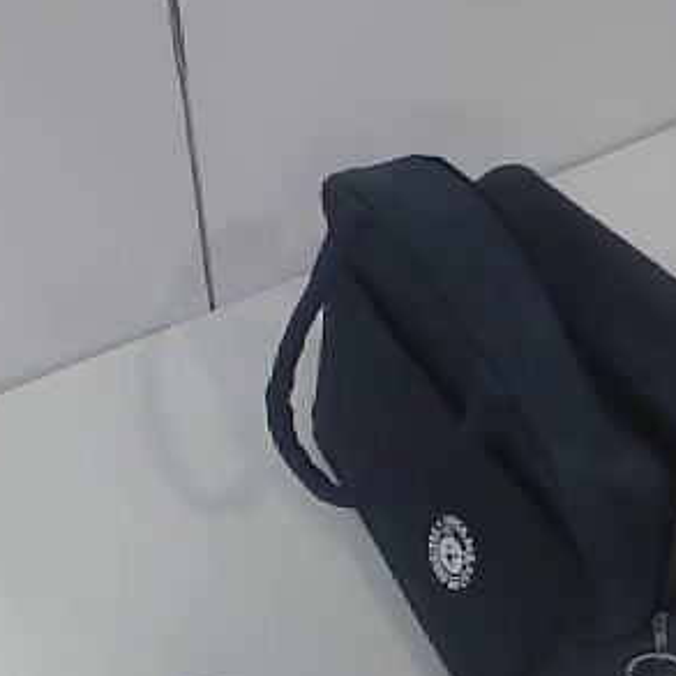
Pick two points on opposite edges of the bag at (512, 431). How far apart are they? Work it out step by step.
Physical size: about 19.9 cm
Endpoints: (413, 610), (620, 238)
Apparent size = sqrt((620 - 413)^2 + (610 - 238)^2) = 426 px
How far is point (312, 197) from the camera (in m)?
0.66
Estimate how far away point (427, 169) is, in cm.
47.2
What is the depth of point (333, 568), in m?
0.58
